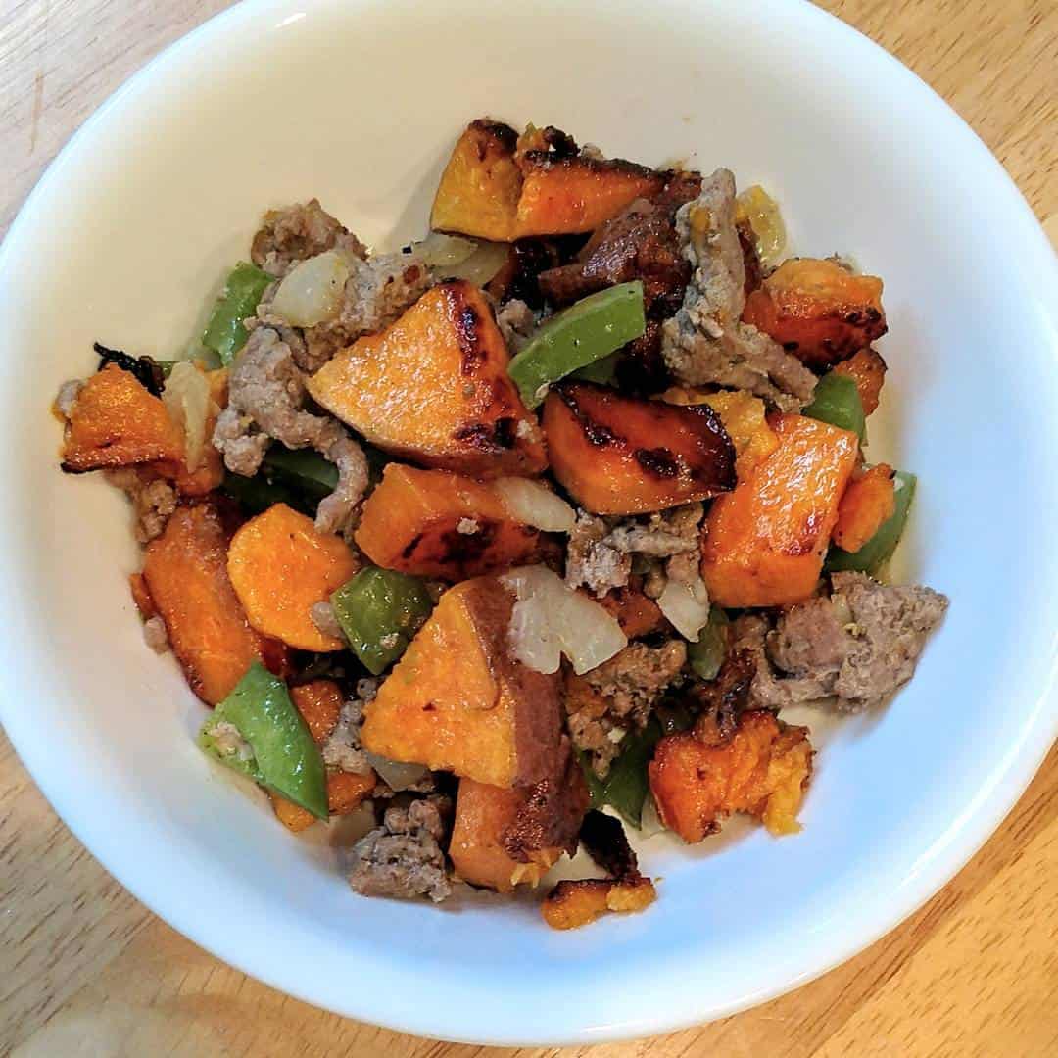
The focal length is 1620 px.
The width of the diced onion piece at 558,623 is 1.5 centimeters.
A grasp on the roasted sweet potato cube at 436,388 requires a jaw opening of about 2.9 centimeters.
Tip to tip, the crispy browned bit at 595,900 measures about 1.9 centimeters.
